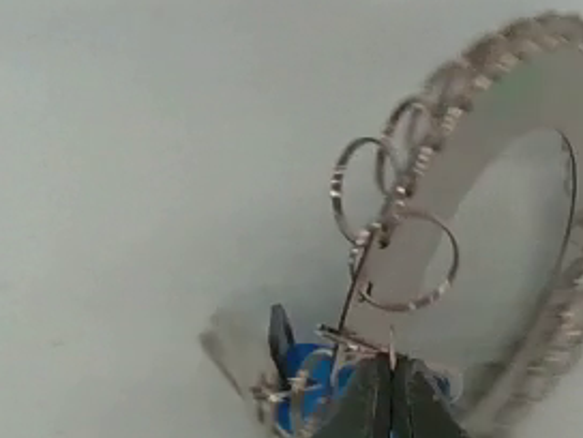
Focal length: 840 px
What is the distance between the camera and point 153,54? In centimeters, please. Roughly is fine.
27cm.
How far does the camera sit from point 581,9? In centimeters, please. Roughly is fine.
29cm.
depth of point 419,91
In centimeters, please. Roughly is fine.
28cm.
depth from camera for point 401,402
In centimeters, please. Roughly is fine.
12cm.
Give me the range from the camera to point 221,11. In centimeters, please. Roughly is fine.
27cm.
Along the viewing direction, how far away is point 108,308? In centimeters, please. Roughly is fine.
26cm.
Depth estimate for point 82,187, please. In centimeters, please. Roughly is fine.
26cm.
